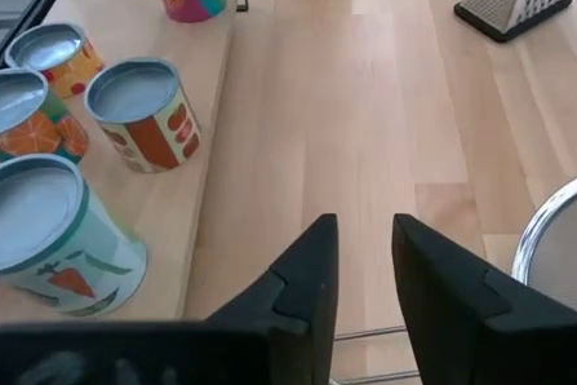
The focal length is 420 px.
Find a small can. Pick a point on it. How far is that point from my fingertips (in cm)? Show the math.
Where the fingertips would meet: pixel (370, 237), depth: about 10.9 cm
Small can: pixel (69, 257), depth: about 20.3 cm
Forward = object depth - fingertip depth = 20.3 - 10.9 = 9.4 cm
Right of the fingertips: about -13.8 cm
Down from the fingertips: about 2.6 cm
Straight-line distance = sqrt(forward^2 + right^2 + down^2) = sqrt(9.4^2 + (-13.8)^2 + 2.6^2) = 16.9 cm
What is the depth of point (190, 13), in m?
0.408
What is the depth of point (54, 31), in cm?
36.7
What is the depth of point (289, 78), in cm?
43.0
